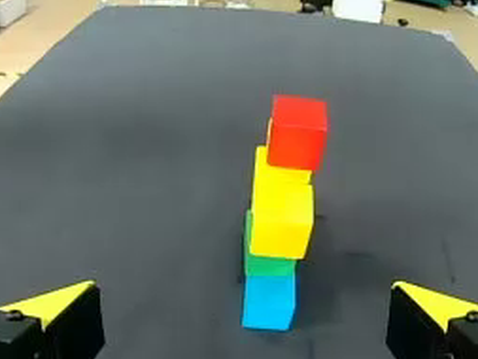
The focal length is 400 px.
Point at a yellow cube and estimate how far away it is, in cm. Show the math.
Position in the image: (282, 205)
Opposite edges: (279, 258), (285, 181)
Size in the image = sqrt((285 - 279)^2 + (258 - 181)^2) = 77 px
Actual size ≈ 4.2 cm
Depth = focal length * actual size / size in the image = 400 * 4.2 / 77 = 21.8 cm
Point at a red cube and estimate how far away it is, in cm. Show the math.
Position in the image: (299, 119)
Opposite edges: (293, 166), (302, 99)
Size in the image = sqrt((302 - 293)^2 + (166 - 99)^2) = 68 px
Actual size ≈ 3.9 cm
Depth = focal length * actual size / size in the image = 400 * 3.9 / 68 = 22.9 cm
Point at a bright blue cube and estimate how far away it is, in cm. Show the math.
Position in the image: (271, 299)
Opposite edges: (244, 302), (295, 302)
Size in the image = 295 - 244 = 51 px
Actual size ≈ 3.0 cm
Depth = focal length * actual size / size in the image = 400 * 3.0 / 51 = 23.5 cm
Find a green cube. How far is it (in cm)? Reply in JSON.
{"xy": [254, 265], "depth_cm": 22.9}
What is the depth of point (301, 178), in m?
0.223
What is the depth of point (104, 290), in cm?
24.9
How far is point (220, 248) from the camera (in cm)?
28.9
